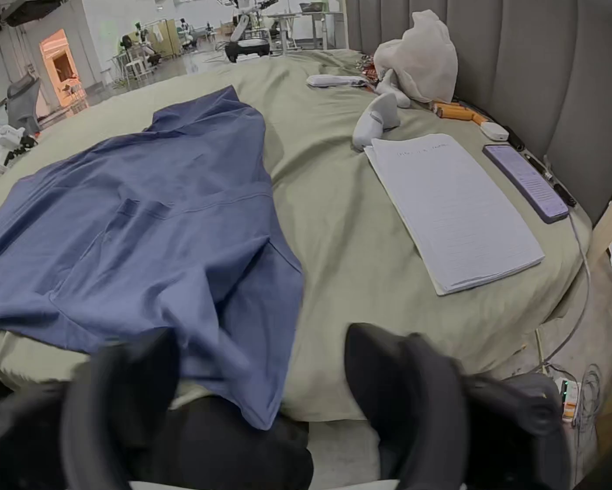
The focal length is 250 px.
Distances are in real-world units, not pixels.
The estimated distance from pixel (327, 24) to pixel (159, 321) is 4.590 metres.
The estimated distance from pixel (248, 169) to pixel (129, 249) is 0.151 metres.
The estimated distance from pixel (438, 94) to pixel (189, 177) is 0.482 metres.
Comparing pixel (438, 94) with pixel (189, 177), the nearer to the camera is pixel (189, 177).
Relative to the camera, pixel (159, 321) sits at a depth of 0.141 metres.
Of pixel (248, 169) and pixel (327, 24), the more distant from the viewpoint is pixel (327, 24).
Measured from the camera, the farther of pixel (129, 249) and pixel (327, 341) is pixel (129, 249).
